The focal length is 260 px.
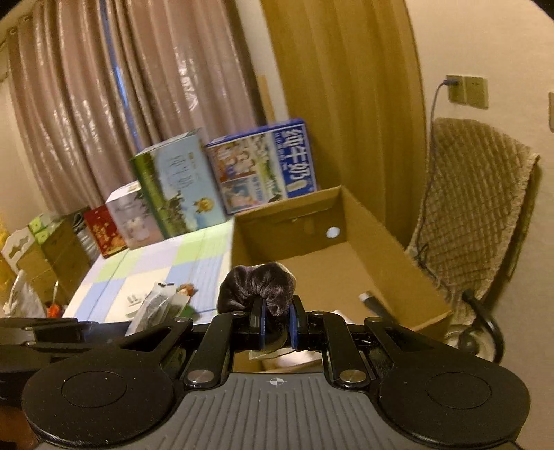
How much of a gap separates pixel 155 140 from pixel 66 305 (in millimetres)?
1084

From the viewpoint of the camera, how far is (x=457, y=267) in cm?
66.5

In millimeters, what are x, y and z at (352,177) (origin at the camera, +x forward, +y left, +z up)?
(833, -255, 210)

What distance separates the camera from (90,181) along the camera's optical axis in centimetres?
137.9

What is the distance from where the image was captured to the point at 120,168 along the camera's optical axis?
56.80 inches

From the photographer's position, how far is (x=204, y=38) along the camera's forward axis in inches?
44.52

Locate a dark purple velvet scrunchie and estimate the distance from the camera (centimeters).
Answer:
[258, 288], 13.4 centimeters

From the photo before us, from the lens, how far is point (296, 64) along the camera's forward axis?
2.048ft

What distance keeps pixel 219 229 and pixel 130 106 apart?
1.156 m

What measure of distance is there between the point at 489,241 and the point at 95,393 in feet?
2.497

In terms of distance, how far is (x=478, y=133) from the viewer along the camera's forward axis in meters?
0.479

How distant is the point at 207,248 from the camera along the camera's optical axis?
2.106ft

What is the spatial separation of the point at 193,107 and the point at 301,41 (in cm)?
93.0

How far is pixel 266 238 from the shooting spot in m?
0.499

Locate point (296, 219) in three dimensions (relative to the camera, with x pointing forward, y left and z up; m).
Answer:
(0.485, -0.037, 0.037)

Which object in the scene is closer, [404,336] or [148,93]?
[404,336]

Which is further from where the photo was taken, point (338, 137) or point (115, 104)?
point (115, 104)

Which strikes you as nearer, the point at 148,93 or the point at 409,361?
the point at 409,361

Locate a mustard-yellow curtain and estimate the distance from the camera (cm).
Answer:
[350,104], 70.3 cm
